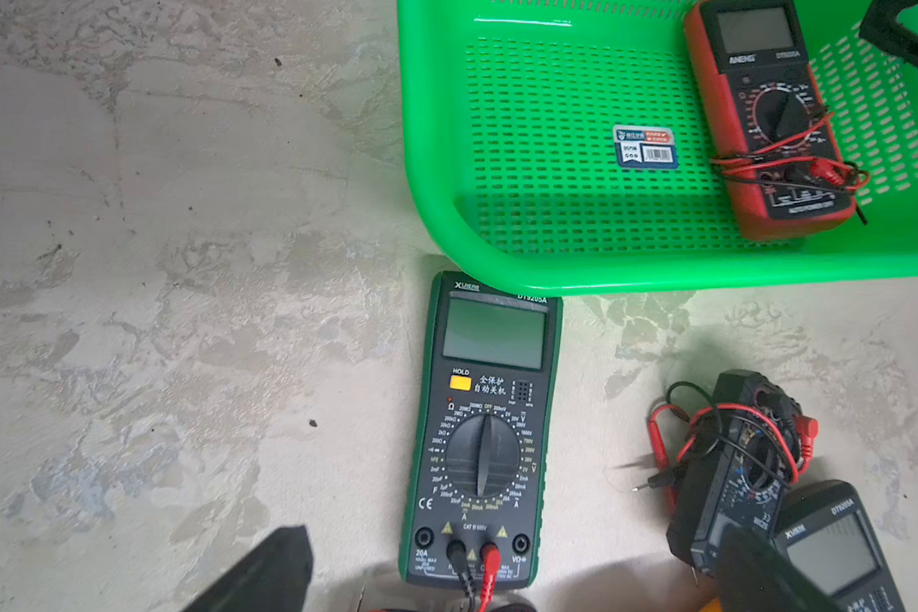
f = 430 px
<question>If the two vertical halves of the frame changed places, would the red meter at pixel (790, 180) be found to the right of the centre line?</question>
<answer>No.</answer>
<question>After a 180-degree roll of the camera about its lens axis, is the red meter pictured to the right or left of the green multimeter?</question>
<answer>Left.</answer>
